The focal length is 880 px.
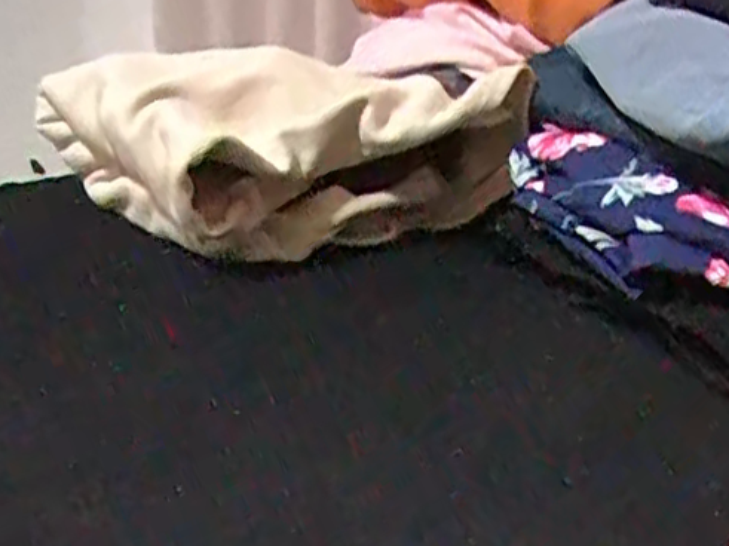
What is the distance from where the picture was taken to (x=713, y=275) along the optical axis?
41.8cm

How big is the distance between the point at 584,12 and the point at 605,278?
0.23 meters

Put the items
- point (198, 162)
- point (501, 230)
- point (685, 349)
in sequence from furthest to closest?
point (501, 230) > point (198, 162) > point (685, 349)

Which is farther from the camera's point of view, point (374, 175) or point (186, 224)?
point (374, 175)

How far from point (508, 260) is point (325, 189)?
125mm

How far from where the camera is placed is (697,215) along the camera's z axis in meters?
0.45

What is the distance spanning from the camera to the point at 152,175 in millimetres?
535

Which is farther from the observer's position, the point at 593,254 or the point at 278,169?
the point at 278,169

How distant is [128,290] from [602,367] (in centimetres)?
28.5

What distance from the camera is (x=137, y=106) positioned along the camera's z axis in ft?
1.75

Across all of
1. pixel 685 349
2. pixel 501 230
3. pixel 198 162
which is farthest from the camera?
pixel 501 230

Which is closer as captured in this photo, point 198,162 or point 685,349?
point 685,349

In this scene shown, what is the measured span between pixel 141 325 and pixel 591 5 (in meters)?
0.36

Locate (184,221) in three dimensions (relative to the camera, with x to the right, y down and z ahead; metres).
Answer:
(-0.103, -0.029, 0.500)

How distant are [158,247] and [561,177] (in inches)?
9.84

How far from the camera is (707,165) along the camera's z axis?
0.46 m

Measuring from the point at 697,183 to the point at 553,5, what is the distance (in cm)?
20.5

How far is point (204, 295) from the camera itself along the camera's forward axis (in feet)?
1.78

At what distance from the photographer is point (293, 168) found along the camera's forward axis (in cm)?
53.1

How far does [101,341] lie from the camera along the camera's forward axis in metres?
0.55

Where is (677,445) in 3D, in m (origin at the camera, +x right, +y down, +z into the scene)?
(0.151, 0.083, 0.428)

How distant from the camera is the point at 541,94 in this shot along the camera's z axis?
0.56m

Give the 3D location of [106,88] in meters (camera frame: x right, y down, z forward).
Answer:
(-0.168, -0.121, 0.565)
